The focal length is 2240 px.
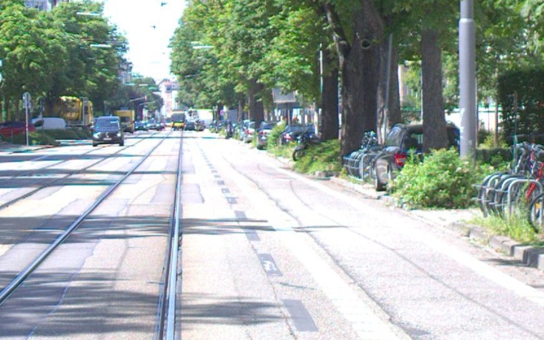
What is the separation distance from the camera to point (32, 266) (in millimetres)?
23745

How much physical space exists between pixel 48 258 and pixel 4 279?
135 inches

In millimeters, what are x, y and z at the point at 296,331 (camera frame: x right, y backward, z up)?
(184, -16709, -1190)

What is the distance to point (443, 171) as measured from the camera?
127 ft

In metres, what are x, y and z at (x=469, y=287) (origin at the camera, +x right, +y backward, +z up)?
(1.87, -21.46, -1.12)

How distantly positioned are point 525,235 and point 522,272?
3896mm

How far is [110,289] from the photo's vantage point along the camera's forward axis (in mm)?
20311

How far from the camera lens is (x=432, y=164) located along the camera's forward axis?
1562 inches

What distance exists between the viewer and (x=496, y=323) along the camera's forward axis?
1755 cm

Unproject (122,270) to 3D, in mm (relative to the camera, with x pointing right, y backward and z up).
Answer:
(-1513, -22760, -1015)

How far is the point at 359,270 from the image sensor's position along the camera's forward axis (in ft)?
76.7

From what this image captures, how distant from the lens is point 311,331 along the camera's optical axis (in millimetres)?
16694

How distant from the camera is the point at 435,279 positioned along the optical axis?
22431 mm

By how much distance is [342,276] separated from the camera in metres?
22.5
